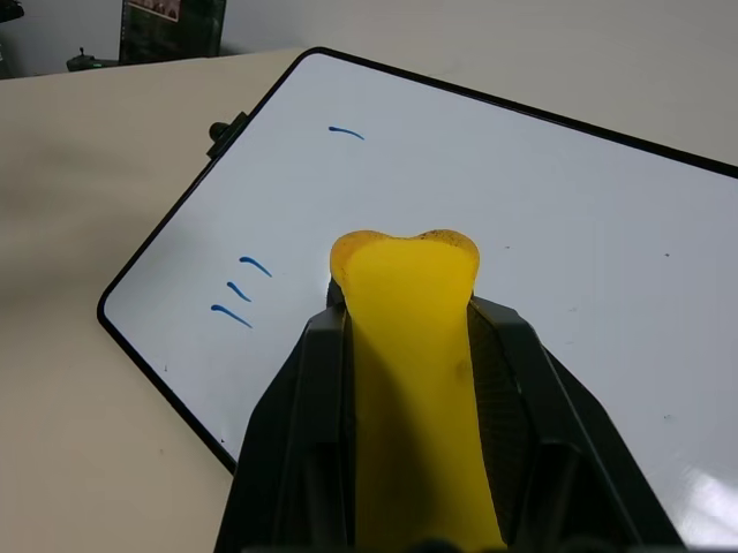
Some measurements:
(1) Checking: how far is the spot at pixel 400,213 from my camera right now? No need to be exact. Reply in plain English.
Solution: In camera coordinates, the spot at pixel 400,213 has a depth of 0.21 m.
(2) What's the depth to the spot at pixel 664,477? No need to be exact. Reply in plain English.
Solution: The camera's distance to the spot at pixel 664,477 comes out to 0.14 m.
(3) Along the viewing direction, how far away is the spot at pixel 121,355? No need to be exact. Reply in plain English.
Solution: Along the camera's viewing axis, the spot at pixel 121,355 is 0.24 m out.
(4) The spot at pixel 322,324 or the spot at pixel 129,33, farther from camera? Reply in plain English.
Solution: In terms of distance to the camera, between the spot at pixel 322,324 and the spot at pixel 129,33 the larger belongs to the spot at pixel 129,33.
